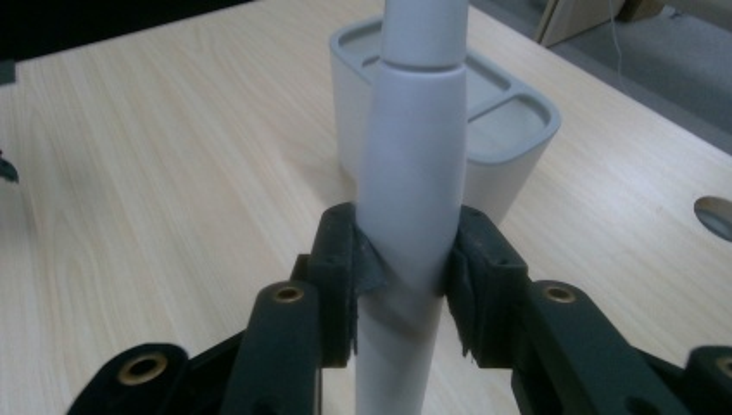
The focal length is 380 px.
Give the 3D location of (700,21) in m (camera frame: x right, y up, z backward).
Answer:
(1.724, 0.955, -1.927)

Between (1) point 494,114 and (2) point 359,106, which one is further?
(2) point 359,106

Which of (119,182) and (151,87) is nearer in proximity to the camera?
(119,182)

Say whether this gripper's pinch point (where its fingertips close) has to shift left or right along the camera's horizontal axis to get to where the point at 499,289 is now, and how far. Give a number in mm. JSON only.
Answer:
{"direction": "right", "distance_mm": 17}

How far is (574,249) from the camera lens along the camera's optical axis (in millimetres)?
288

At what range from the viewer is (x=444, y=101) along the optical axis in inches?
2.90

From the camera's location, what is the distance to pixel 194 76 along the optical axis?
40.0cm

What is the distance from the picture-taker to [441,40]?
0.229ft

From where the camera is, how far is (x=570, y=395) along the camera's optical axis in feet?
0.170

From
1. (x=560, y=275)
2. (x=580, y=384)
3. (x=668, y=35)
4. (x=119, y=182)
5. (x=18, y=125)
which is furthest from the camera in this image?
(x=668, y=35)

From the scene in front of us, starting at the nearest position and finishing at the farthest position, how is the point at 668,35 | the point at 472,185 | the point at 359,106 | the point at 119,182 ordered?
the point at 472,185, the point at 359,106, the point at 119,182, the point at 668,35

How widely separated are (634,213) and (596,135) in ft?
0.307

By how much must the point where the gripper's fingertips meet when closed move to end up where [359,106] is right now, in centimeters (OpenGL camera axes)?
(-1.2, 7.2, -13.0)

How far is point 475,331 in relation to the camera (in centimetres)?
7.8

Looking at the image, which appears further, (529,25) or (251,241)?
(529,25)

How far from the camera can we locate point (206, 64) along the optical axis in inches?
16.24

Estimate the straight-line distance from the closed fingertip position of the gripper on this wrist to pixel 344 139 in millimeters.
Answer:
190

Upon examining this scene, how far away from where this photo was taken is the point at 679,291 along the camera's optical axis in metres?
0.270

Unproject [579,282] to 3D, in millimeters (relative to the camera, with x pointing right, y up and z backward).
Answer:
(156, -55, -272)

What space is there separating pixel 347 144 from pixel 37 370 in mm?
246

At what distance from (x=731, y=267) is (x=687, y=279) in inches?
1.60

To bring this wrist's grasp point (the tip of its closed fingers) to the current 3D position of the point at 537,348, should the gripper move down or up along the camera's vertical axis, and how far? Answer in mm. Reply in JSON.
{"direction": "down", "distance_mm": 17}

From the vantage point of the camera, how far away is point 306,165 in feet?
1.083

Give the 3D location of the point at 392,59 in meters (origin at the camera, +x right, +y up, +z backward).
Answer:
(0.005, 0.029, -0.074)

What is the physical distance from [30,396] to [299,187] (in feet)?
0.699

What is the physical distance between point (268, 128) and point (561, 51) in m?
1.816

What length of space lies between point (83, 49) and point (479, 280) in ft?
1.730
